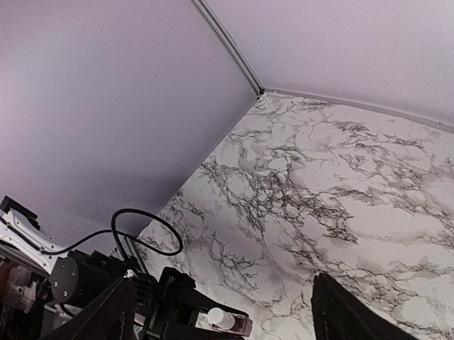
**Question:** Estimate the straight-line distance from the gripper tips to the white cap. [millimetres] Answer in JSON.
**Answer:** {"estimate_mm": 121}

